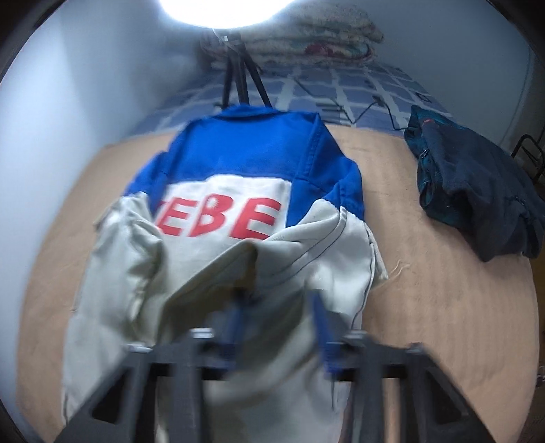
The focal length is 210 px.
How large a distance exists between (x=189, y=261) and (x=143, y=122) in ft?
1.799

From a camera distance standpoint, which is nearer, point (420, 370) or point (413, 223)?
point (420, 370)

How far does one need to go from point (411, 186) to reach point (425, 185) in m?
0.028

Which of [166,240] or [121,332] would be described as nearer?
[121,332]

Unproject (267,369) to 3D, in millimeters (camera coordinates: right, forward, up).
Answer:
(-4, 140, -117)

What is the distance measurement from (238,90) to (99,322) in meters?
0.429

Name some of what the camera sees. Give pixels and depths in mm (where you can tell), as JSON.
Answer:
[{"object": "ring light", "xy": [218, 8]}, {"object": "tan fleece blanket", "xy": [447, 308], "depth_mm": 153}]

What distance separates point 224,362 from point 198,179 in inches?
10.00

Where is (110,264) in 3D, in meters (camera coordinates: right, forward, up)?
(-0.168, 0.170, -0.042)

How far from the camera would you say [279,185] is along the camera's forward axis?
0.244 m

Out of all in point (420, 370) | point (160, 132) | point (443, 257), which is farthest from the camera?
point (160, 132)

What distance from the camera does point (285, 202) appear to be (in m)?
0.233

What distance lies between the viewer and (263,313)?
0.140 metres

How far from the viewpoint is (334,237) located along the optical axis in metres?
0.148

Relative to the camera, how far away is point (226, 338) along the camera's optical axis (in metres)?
0.073

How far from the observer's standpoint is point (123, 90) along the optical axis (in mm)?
441

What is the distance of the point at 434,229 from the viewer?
0.209 m

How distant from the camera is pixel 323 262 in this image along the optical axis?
0.144 m
